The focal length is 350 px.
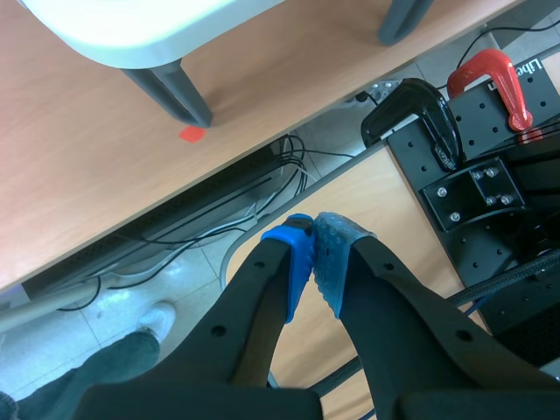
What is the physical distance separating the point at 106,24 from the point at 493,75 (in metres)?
0.379

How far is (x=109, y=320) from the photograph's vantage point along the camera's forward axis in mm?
1179

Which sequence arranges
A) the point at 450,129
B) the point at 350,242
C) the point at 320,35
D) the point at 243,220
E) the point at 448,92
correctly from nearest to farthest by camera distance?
the point at 350,242, the point at 450,129, the point at 320,35, the point at 448,92, the point at 243,220

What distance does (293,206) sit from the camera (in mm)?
387

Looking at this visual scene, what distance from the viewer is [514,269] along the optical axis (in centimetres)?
33.0

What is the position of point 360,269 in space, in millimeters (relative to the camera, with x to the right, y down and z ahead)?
(21, 14, 94)

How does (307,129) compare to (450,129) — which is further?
(307,129)

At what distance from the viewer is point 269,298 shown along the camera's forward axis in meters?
0.086

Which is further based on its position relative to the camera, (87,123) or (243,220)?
(243,220)

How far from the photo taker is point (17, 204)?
1.306 ft

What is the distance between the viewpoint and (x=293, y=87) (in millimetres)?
398

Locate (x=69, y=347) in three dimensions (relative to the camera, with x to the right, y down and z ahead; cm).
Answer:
(-73.9, 45.3, 117.8)

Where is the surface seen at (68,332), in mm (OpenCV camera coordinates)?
(-740, 398, 1176)

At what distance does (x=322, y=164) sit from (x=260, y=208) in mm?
254

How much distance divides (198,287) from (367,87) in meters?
0.950

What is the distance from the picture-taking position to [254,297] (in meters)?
0.077

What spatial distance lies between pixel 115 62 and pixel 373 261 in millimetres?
181

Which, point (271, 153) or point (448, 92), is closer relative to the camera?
point (448, 92)

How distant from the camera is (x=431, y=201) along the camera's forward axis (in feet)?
1.211

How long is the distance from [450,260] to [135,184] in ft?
1.220

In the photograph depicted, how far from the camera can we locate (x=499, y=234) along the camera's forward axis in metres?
0.376

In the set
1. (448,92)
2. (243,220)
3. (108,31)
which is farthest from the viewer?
(243,220)

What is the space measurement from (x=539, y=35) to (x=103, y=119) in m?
1.342
